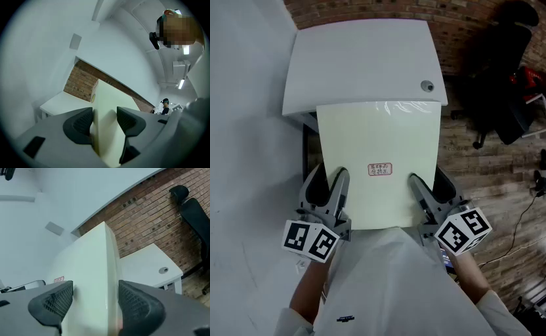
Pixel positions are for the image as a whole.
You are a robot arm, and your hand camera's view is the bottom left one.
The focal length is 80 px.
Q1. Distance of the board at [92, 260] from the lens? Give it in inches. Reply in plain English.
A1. 5 inches.

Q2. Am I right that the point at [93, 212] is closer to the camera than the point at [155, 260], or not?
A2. No.

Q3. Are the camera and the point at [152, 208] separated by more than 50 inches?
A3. No.

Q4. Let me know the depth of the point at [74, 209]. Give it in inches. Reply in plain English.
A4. About 34 inches.

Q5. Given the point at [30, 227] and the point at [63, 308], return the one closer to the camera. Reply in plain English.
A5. The point at [63, 308] is in front.

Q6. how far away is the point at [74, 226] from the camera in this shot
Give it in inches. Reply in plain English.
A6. Maybe 38 inches.

